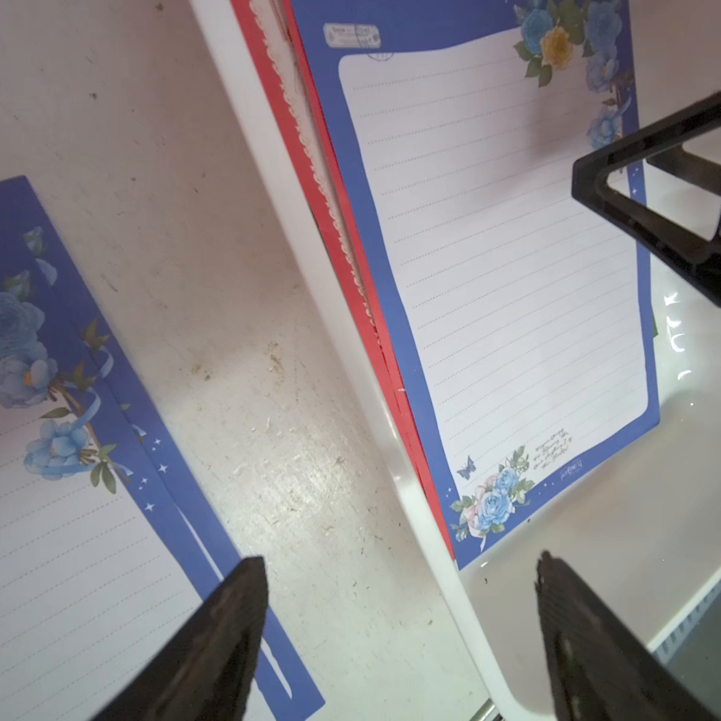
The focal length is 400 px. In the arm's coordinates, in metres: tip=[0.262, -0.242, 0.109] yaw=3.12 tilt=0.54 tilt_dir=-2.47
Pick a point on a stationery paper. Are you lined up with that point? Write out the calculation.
Stationery paper: at (466, 96)
Where the gripper would land: (310, 447)
Offset right in the picture ≈ 0.074 m
Offset up in the picture ≈ 0.148 m
Picture right, in the arm's axes = (cos(yaw), sin(yaw)) = (cos(3.12), sin(3.12)) = (-1.000, 0.022)
Picture up, in the arm's axes = (-sin(yaw), cos(yaw)) = (-0.022, -1.000)
Move = offset right × picture right + offset up × picture up = 0.074 × (-1.000, 0.022) + 0.148 × (-0.022, -1.000) = (-0.077, -0.146) m
Target = tip + move = (0.262, -0.242) + (-0.077, -0.146) = (0.185, -0.388) m
Distance to move = √((-0.077)² + (-0.146)²) = 0.165 m
Lined up (within 0.02 m)? 0.165 ≥ 0.02, so no
